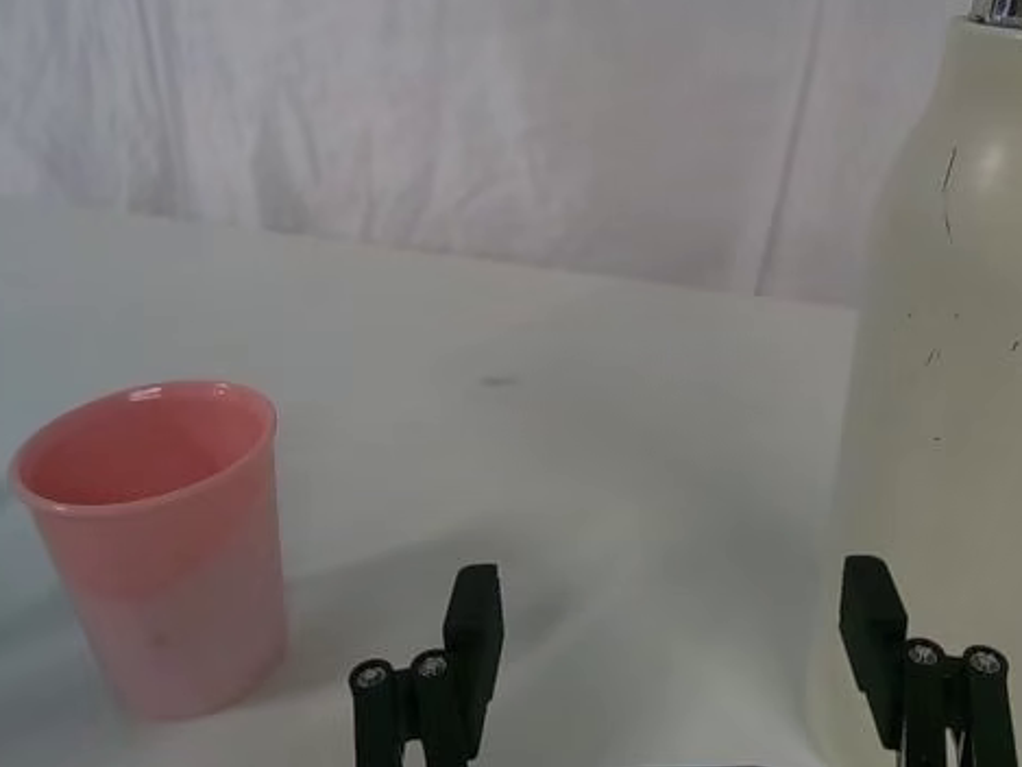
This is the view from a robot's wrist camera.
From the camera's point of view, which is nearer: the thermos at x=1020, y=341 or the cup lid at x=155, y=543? the thermos
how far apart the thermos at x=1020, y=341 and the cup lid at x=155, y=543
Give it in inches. around 8.5 in
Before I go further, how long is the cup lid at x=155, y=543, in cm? around 10.0 cm
